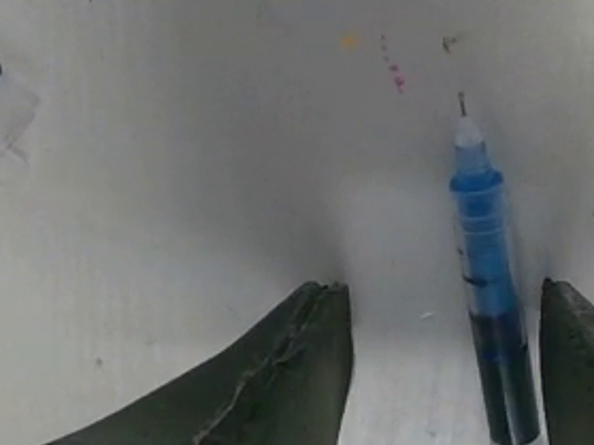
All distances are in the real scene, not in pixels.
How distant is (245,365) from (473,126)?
0.191 feet

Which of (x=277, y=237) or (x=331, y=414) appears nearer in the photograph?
(x=331, y=414)

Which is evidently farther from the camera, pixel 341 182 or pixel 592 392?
pixel 341 182

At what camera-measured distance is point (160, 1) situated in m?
0.136

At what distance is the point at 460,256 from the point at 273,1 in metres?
0.053

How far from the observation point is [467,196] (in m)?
0.137

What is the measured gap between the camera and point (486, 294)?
142 mm

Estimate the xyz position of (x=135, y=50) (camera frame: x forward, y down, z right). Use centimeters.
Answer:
(14.0, -2.8, -2.5)

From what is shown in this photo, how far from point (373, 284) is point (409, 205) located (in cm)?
1.7

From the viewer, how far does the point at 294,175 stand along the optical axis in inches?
5.70

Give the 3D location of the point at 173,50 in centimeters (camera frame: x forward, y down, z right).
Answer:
(13.9, -2.8, -1.9)

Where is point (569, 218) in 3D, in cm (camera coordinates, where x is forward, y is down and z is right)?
(14.1, -0.1, 4.7)

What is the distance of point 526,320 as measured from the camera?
15.0cm

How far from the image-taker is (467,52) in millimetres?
132

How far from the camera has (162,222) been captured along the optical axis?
0.152m

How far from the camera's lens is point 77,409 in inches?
6.75

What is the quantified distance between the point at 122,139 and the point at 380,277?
5.0cm

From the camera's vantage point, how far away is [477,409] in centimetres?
15.9

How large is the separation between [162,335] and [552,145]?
0.261ft

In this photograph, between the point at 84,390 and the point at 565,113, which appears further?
the point at 84,390

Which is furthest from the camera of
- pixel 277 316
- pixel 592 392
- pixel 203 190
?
pixel 203 190

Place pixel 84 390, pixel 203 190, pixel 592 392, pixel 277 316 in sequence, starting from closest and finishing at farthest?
pixel 592 392 < pixel 277 316 < pixel 203 190 < pixel 84 390
